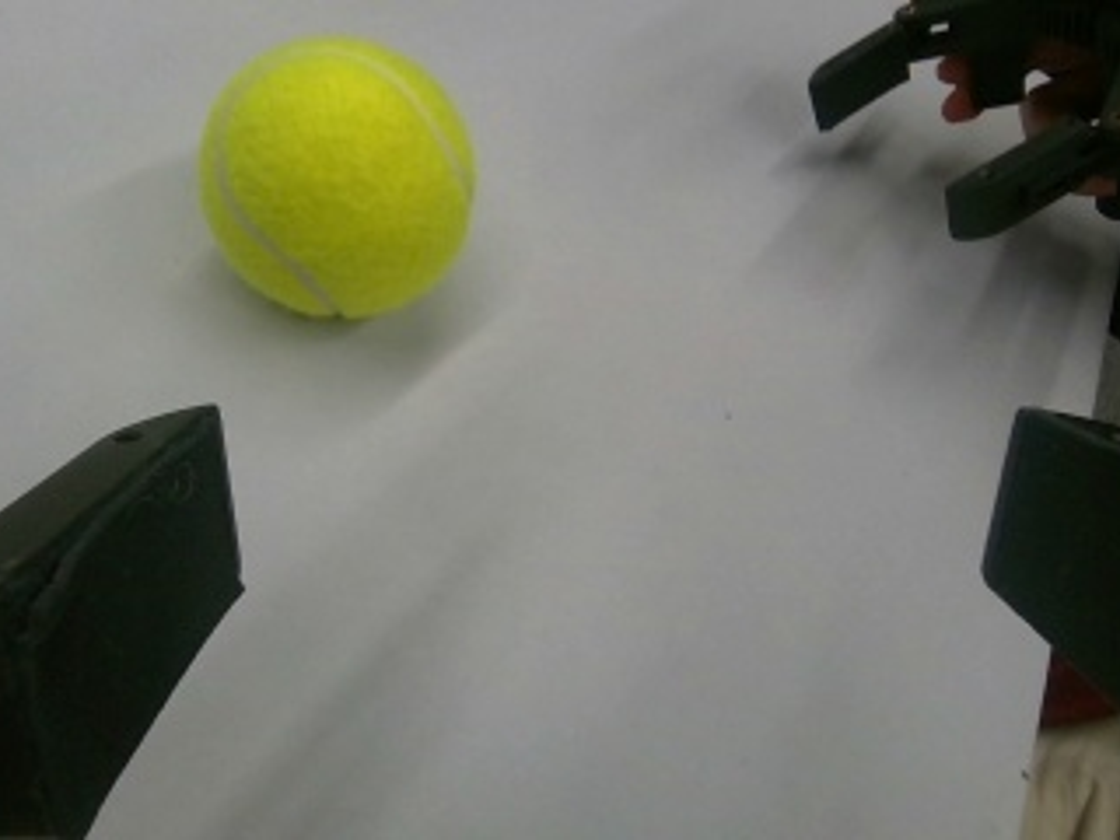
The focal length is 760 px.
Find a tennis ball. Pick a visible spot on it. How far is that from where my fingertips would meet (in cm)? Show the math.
Where the fingertips would meet: at (596, 433), depth ≈ 11.2 cm
Tennis ball: at (334, 159), depth ≈ 16.0 cm
Ahead = object depth - fingertip depth = 16.0 - 11.2 = 4.8 cm
Right of the fingertips ≈ -5.1 cm
Down from the fingertips ≈ -5.7 cm
Straight-line distance = sqrt(ahead^2 + right^2 + down^2) = sqrt(4.8^2 + (-5.1)^2 + (-5.7)^2) = 9.0 cm
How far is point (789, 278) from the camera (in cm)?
27.5
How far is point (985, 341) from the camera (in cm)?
28.8
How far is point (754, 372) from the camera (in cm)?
24.6
